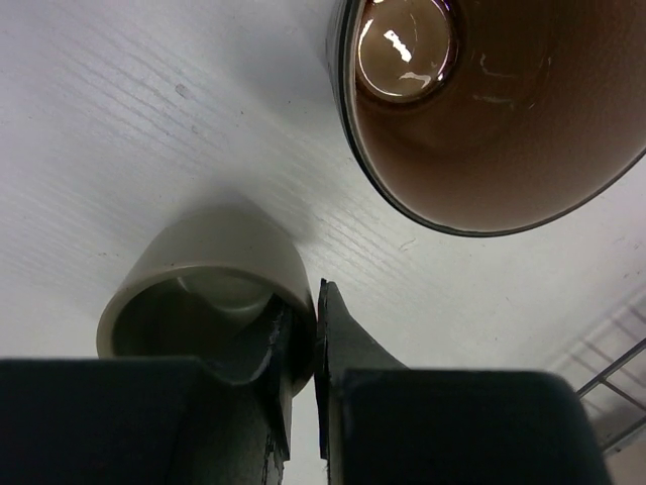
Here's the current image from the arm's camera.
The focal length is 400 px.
- Is the rack seen at (616, 383) closer to the image's right edge than to its left edge?
(A) no
(B) yes
- (B) yes
- If the image were rotated by two quarter turns, would the rack seen at (616, 383) sit on the left or right?
(A) left
(B) right
- (A) left
- To move the dark brown-black cup seen at (495, 121) away from the middle of the image, do I slide it right or left?
(A) right
(B) left
- (A) right
- Does a rightward nudge carry the dark brown-black cup seen at (495, 121) away from the centre or toward the centre of the image?
(A) toward the centre
(B) away from the centre
- (B) away from the centre
